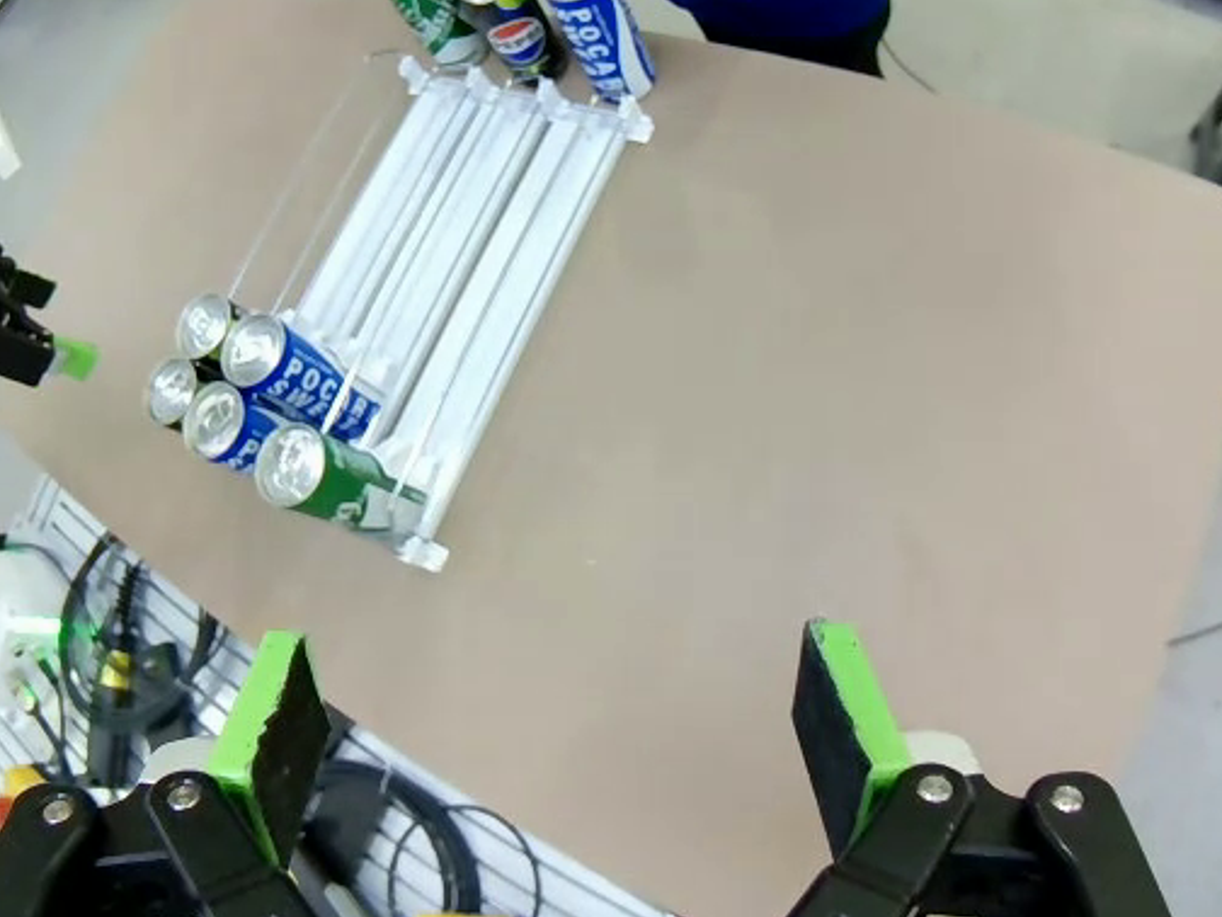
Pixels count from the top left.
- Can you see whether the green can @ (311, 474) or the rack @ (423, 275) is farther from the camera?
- the rack
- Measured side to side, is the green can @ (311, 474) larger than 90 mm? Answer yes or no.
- no
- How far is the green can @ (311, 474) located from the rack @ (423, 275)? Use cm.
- 24 cm
